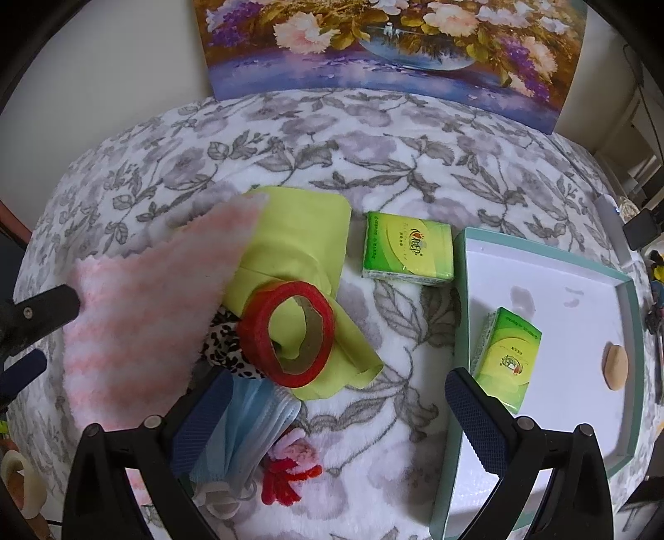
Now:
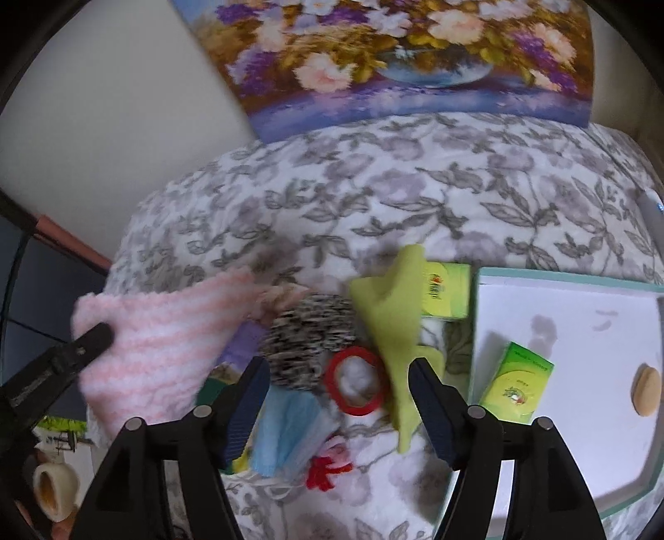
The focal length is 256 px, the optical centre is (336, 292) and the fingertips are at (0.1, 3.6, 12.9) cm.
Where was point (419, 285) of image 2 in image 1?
[398, 240]
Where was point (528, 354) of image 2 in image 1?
[518, 320]
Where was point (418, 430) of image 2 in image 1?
[398, 416]
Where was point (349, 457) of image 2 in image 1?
[315, 457]
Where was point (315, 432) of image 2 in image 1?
[267, 427]
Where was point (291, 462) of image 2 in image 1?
[237, 468]
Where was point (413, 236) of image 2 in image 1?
[382, 195]
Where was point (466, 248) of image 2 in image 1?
[439, 212]
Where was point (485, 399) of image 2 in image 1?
[482, 370]
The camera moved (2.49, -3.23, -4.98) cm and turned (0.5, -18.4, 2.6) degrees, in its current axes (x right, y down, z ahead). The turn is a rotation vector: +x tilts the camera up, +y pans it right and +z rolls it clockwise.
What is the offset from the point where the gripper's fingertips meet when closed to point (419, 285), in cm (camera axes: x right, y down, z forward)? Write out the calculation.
In image 1: (398, 240)
Lens distortion: small
Without the rotation = (398, 240) rotated by (-0.5, 18.4, -2.6) degrees = (493, 230)
Parallax in x = 493 - 419 = 74 px
Pixels from centre = 493 - 336 = 157 px
Depth = (focal length * move right - pixels from centre * move ahead) / parallax = (256 * 2.49 - 157 * (-4.98)) / 74 = (637.44 - (-781.86)) / 74 = 1419.3 / 74 = 19.2 cm
Right of the camera: about 6.5 cm
Down from the camera: about -0.6 cm
From the fingertips = (right, down, depth) - fingertips = (6.5, -0.6, 19.2) - (0.1, 3.6, 12.9) = (6.4, -4.2, 6.3) cm
Between the fingers? no
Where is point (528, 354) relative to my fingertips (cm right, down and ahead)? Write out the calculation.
In image 1: (518, 320)
Lens distortion: large, but it mostly cancels out here
Without the rotation = (518, 320) rotated by (-0.5, 18.4, -2.6) degrees = (688, 320)
Parallax in x = 688 - 528 = 160 px
Pixels from centre = 688 - 336 = 352 px
Depth = (focal length * move right - pixels from centre * move ahead) / parallax = (256 * 2.49 - 352 * (-4.98)) / 160 = (637.44 - (-1752.96)) / 160 = 2390.4 / 160 = 14.9 cm
Right of the camera: about 14.5 cm
Down from the camera: about 4.7 cm
From the fingertips = (right, down, depth) - fingertips = (14.5, 4.7, 14.9) - (0.1, 3.6, 12.9) = (14.4, 1.1, 2.0) cm
Between the fingers? no
